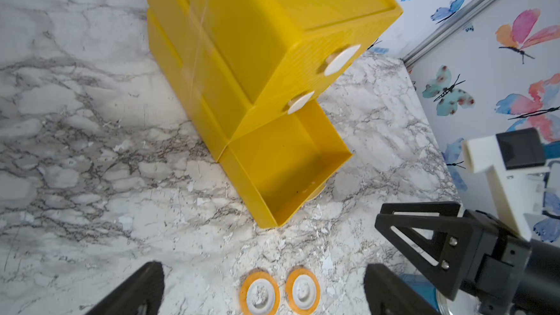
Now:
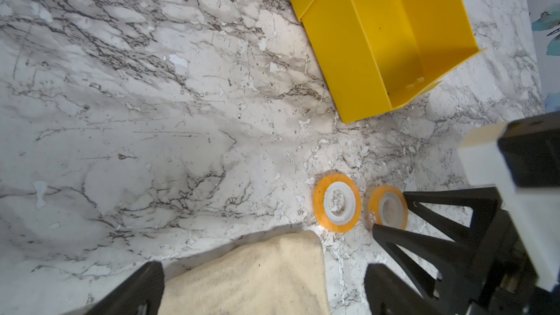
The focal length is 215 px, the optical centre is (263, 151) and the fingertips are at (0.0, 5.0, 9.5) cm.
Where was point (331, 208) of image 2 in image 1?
[256, 302]
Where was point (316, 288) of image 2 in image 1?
out of view
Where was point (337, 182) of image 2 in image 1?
[258, 279]
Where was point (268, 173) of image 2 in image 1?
[199, 287]
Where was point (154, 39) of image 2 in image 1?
[107, 210]
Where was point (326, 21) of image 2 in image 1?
[230, 168]
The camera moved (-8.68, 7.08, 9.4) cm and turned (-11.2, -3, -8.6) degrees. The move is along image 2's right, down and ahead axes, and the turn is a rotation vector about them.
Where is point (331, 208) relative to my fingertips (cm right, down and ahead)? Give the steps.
Same point in image 1: (256, 302)
Lens distortion: small
Corrected for the turn = (256, 302) rotated by (11.2, 3, 8.6) degrees = (250, 244)
Shift in x = 250 - 331 = -81 px
Pixels from centre = 250 - 263 = -13 px
Depth = (focal length * move right - pixels from centre * move ahead) / shift = (215 * (-8.68) - (-13) * 9.4) / (-81) = (-1866.2 - (-122.2)) / (-81) = -1744 / (-81) = 21.5 cm
Right of the camera: about 6.8 cm
Down from the camera: about 5.4 cm
Offset = (right, down, depth) - fingertips = (6.8, 5.4, 21.5) - (0.0, 5.0, 9.5) = (6.8, 0.4, 12.0) cm
If I closed now, would that point be between the fingertips? no
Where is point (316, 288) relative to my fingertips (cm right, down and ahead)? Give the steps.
Same point in image 1: out of view, so can't triangulate
Depth by eye: about 19.3 cm
Right of the camera: about 4.7 cm
Down from the camera: about 11.5 cm
Offset = (right, down, depth) - fingertips = (4.7, 11.5, 19.3) - (0.0, 5.0, 9.5) = (4.7, 6.5, 9.8) cm
If I closed now, would that point be between the fingertips? no
